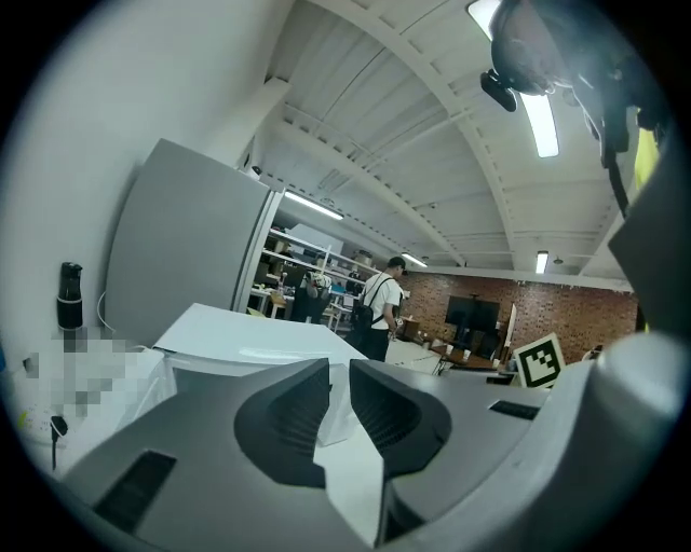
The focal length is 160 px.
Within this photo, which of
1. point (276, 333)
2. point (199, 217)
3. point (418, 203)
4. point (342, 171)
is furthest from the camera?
point (418, 203)

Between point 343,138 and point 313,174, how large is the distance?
1109 millimetres

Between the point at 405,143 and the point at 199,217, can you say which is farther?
the point at 405,143

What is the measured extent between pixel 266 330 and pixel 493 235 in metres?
4.119

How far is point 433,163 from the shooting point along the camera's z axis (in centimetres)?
172.8

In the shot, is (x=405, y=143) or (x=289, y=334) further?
(x=405, y=143)

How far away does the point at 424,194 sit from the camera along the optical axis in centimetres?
241.5

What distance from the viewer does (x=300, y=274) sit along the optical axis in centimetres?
289.0

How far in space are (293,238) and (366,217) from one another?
185.4cm

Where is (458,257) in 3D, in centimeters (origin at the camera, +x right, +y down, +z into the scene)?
(324.0, -55.8, 416.5)

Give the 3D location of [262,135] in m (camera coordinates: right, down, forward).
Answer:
(-0.856, -1.458, 1.259)

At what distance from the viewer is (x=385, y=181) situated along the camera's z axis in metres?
2.414

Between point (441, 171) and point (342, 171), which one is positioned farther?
point (342, 171)

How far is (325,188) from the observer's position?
3.089 meters

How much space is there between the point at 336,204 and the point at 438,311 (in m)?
4.292

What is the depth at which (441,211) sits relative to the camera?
2707 millimetres

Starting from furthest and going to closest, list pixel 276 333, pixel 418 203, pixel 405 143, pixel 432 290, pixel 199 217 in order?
pixel 432 290
pixel 418 203
pixel 405 143
pixel 199 217
pixel 276 333

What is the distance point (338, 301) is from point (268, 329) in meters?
3.521

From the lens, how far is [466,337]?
373.6 centimetres

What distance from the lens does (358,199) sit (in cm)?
320.4

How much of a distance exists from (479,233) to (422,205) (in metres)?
1.482

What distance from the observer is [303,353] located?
0.334 m

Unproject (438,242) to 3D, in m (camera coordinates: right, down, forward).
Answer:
(2.206, -0.821, 3.541)
